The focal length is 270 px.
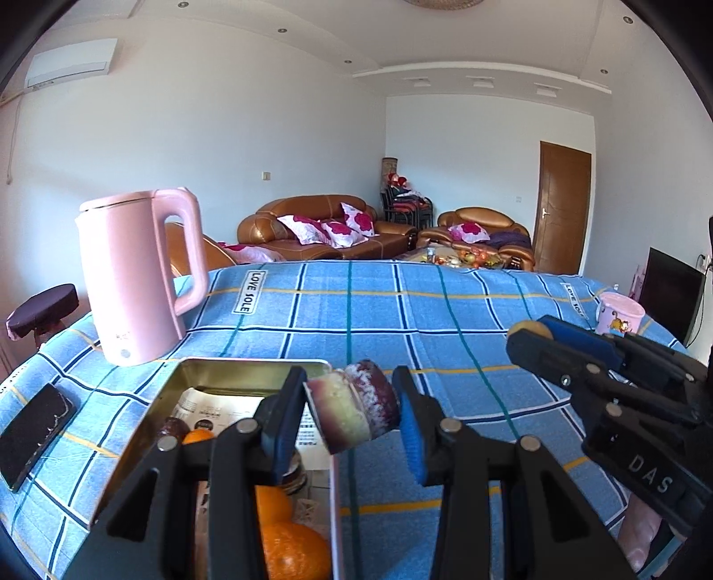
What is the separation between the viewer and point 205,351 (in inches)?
12.24

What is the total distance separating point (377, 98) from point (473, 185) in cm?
217.6

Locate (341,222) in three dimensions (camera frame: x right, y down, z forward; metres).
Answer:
(-0.081, -0.954, 3.068)

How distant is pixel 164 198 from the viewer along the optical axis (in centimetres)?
26.1

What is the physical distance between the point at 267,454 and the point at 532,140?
15.435 ft

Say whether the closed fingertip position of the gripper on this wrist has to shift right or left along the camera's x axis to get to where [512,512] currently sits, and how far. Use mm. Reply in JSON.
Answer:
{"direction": "right", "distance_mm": 45}

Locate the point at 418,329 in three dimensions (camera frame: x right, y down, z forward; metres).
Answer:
(0.096, 0.033, 0.366)

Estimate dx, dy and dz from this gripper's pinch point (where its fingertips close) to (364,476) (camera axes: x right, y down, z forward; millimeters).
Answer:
(12, 94, 45)

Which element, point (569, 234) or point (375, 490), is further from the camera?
point (569, 234)

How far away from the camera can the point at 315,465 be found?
0.600 ft

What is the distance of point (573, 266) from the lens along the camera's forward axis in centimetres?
315.5

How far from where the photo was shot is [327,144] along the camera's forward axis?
309.6 cm

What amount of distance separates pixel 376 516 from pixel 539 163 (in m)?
4.611

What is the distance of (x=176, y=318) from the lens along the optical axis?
1.067ft

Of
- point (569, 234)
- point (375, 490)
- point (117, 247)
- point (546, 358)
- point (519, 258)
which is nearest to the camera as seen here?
point (546, 358)

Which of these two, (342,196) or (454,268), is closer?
(454,268)

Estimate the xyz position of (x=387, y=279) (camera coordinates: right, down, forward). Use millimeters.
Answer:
(64, -42, 442)

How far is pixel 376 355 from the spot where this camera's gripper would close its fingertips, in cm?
19.7

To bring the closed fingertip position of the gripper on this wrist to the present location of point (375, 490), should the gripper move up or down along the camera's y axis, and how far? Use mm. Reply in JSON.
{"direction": "down", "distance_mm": 99}

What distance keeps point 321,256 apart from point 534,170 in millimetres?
3555

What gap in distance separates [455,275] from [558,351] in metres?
0.370

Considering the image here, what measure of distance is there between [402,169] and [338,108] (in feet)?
5.284

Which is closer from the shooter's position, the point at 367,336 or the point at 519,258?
the point at 367,336

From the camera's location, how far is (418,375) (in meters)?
0.287

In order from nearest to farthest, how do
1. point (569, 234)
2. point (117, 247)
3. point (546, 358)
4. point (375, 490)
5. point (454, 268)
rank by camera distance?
1. point (546, 358)
2. point (375, 490)
3. point (117, 247)
4. point (454, 268)
5. point (569, 234)

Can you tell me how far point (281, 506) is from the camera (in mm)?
126

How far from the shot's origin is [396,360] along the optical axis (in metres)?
0.313
